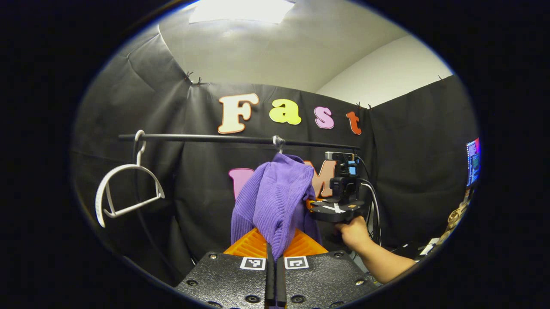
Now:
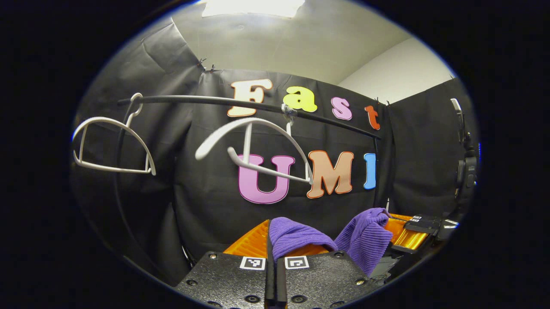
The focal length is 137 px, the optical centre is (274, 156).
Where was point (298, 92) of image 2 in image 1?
[283, 105]
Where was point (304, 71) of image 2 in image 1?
[289, 78]
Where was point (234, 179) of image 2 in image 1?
[230, 191]
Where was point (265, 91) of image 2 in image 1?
[252, 106]
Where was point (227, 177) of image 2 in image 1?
[223, 190]
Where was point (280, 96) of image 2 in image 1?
[266, 110]
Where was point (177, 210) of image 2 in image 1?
[181, 223]
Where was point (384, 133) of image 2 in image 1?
[365, 136]
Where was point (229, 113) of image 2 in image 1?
[219, 130]
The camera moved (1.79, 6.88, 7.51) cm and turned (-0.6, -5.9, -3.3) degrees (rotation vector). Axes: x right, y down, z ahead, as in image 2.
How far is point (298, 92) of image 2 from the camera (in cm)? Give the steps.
In image 1: (283, 105)
Lens distortion: too large to triangulate
Depth ≈ 80.2 cm
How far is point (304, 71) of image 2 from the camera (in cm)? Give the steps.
In image 1: (289, 78)
Lens distortion: too large to triangulate
Depth ≈ 174.4 cm
